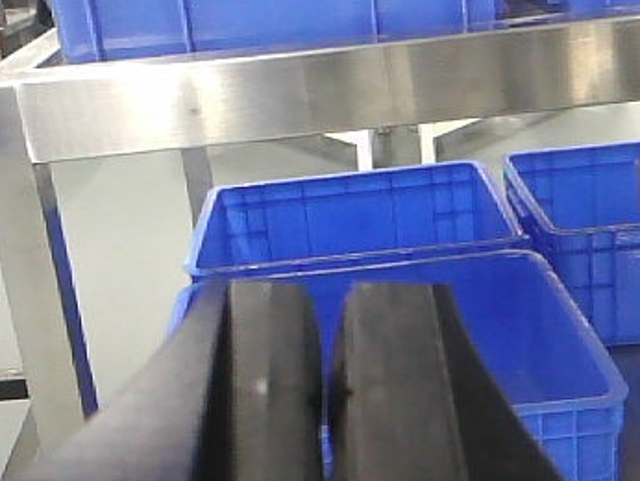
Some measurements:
Input: Using depth, how far is the spot at pixel (437, 320) from the spot at pixel (496, 304)? Measure in cm.
Output: ~100.3 cm
Input: Using depth, how far is the spot at pixel (598, 234) from the spot at pixel (193, 4)? Measure in cm.
Output: ~64.8 cm
Input: Using depth, how far is the spot at pixel (487, 424) from the spot at pixel (615, 187)? Measure in cm.
Output: ~133.3 cm
Input: The spot at pixel (496, 304) further away than the spot at pixel (615, 187)? Write 1 for yes and 0 for no.
Output: 0
Input: the spot at pixel (193, 4) vs the spot at pixel (226, 211), which is further away
Output: the spot at pixel (226, 211)
Input: please estimate depth for the spot at pixel (598, 234)
Measure in cm.
Output: ~110.3 cm
